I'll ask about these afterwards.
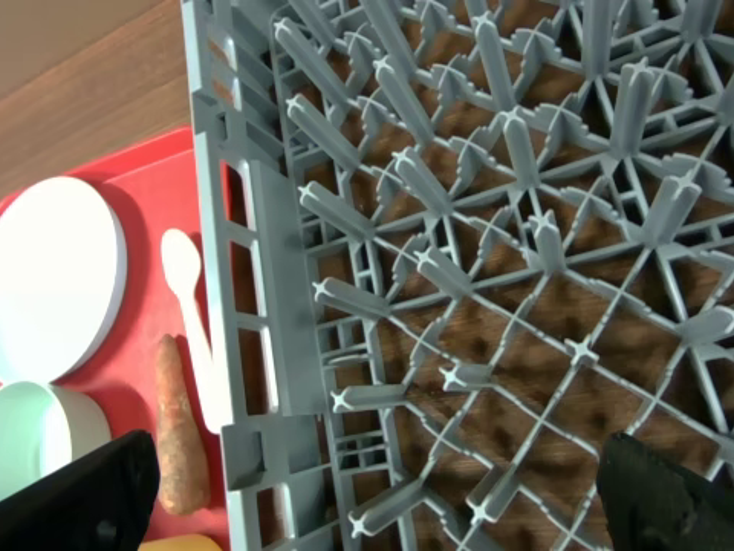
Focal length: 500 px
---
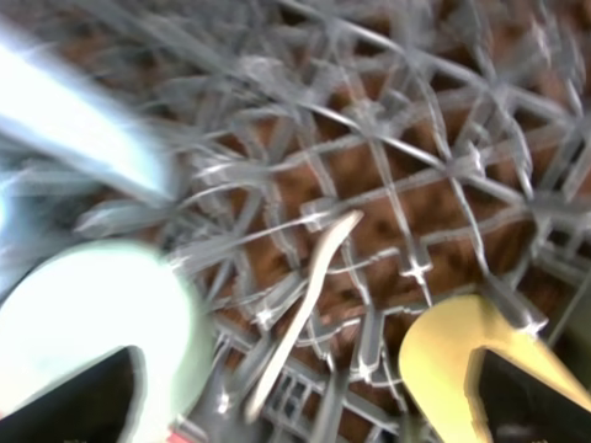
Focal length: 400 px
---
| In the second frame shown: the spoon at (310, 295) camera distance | 0.247 meters |
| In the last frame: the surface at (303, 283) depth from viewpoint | 0.250 meters |
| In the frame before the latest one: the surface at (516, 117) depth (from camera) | 0.213 meters |
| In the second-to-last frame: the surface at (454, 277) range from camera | 0.247 meters |
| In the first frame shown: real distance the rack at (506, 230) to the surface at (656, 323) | 0.092 meters |
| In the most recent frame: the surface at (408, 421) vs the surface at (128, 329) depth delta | 0.048 meters |
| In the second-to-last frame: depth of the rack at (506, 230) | 0.288 meters |
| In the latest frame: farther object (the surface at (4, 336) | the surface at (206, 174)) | The surface at (206, 174) |
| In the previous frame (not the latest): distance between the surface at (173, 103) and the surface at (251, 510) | 0.353 meters |
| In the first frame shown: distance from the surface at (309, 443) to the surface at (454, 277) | 0.129 meters |
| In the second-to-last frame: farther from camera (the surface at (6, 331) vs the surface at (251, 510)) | The surface at (6, 331) |
